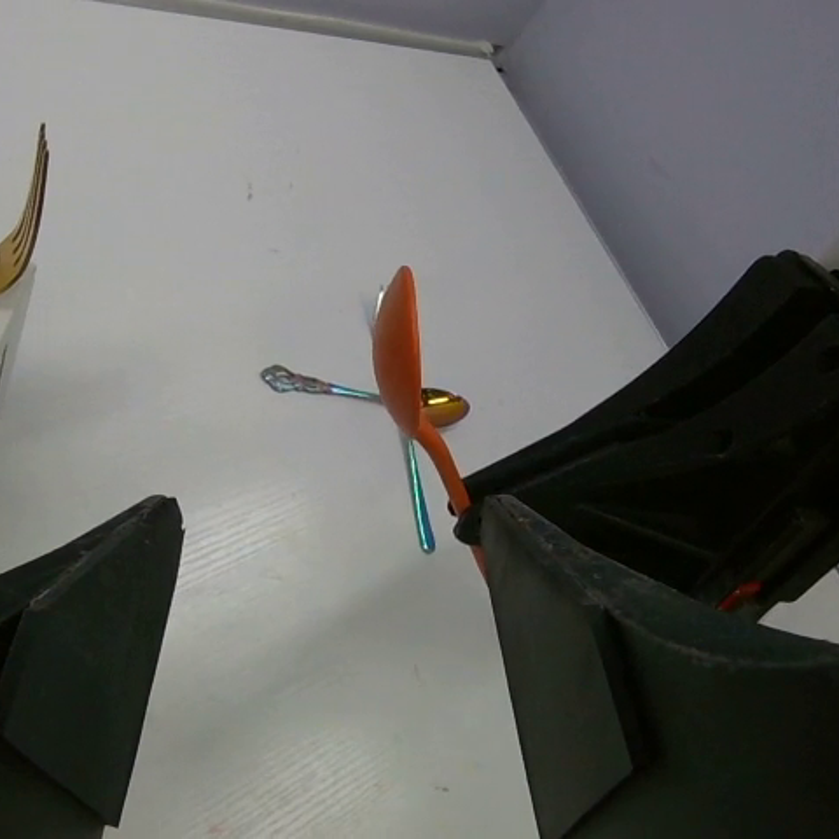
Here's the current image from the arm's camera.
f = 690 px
Which would a lidar pulse from the camera bounce back from sooner: the orange spoon seen at (395, 350) or the gold fork seen at (4, 266)?
(A) the gold fork (B) the orange spoon
Answer:
B
Rebuilding this photo as paper cutout layers, should the orange spoon seen at (395, 350) be placed behind the gold fork seen at (4, 266)?
(A) no (B) yes
Answer:
A
Going to the orange spoon seen at (395, 350) after the gold fork seen at (4, 266), would the gripper head left or right?
(A) right (B) left
Answer:
A
Which way, left or right in the image, would the gold fork seen at (4, 266) be shoved if the orange spoon seen at (395, 350) were pushed straight into it?
(A) left (B) right
Answer:
A
